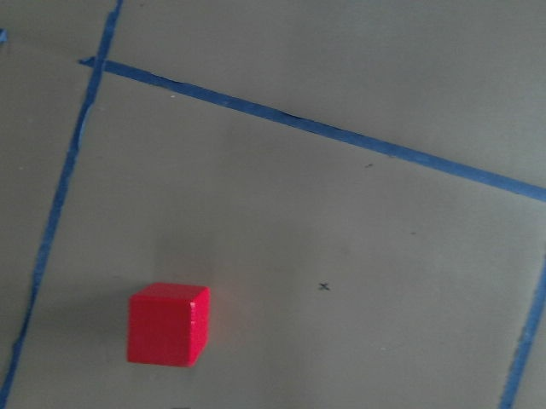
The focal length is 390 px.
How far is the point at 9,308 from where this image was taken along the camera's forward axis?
1.127 ft

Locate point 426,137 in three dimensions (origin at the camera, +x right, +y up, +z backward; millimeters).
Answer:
(125, 54, -321)

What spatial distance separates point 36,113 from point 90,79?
57 mm

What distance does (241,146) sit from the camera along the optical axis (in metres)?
0.330

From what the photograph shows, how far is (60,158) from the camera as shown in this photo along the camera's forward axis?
340mm

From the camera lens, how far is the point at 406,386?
0.324m

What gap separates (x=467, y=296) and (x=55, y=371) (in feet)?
1.162

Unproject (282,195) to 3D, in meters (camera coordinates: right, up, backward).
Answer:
(0.007, 0.006, -0.329)

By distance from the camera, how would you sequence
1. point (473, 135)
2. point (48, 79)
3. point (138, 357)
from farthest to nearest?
1. point (48, 79)
2. point (473, 135)
3. point (138, 357)

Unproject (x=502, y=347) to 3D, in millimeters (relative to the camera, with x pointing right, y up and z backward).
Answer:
(185, -117, -319)

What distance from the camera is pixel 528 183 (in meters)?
0.317

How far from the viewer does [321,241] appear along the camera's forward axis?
327mm

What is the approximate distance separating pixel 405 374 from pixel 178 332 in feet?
0.616

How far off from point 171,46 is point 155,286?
0.661 feet

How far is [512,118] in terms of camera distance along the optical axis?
31.7 cm

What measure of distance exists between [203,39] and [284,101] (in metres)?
0.087

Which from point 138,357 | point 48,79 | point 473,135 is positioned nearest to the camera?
point 138,357

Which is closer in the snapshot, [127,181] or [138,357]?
[138,357]

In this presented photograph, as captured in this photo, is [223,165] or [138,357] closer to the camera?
[138,357]

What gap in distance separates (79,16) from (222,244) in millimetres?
231

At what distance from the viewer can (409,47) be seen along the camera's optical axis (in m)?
0.322

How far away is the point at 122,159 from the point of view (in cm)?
33.6
